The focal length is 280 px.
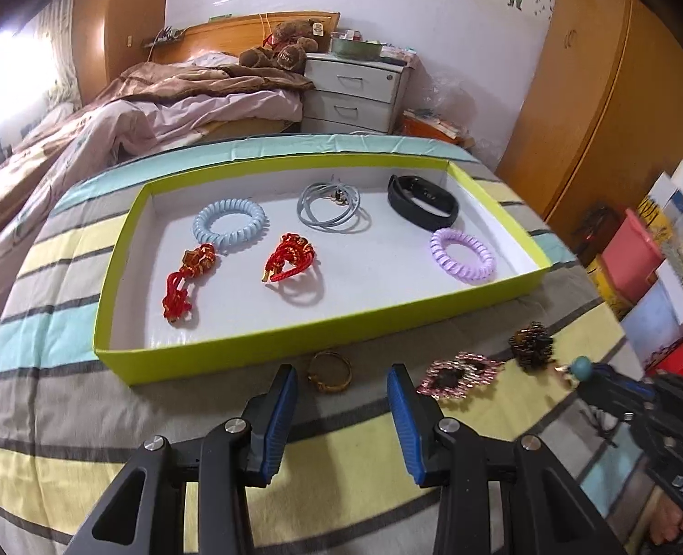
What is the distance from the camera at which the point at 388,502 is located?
3.60 inches

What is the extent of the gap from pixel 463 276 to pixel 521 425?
0.350 feet

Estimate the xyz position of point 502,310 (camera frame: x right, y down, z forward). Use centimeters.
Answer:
(11.3, 2.2, 17.3)

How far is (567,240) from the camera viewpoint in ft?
2.40

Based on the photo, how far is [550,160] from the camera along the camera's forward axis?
72.2 centimetres

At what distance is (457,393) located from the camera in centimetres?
12.0

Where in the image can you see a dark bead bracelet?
(531, 343)

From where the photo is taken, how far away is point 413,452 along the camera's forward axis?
0.226ft

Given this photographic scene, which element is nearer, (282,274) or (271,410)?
(271,410)

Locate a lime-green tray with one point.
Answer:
(266, 341)

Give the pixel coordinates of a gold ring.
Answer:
(330, 371)

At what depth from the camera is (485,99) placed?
3.724 feet

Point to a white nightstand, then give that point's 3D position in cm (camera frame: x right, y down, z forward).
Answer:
[357, 96], at (6.2, -74.1, 97.4)

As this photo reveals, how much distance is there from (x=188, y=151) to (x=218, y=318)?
24.0 cm

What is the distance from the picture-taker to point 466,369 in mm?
132

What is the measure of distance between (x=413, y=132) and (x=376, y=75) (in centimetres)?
38.7

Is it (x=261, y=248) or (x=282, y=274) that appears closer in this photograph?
(x=282, y=274)

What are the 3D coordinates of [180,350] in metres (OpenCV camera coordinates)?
(-0.065, 0.028, 0.096)

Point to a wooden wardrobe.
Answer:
(590, 94)

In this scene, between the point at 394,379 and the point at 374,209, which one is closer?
the point at 394,379

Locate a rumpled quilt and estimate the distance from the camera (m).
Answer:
[179, 112], 0.607 m

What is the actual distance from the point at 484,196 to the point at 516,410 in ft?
0.59

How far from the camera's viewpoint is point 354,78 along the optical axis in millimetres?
920
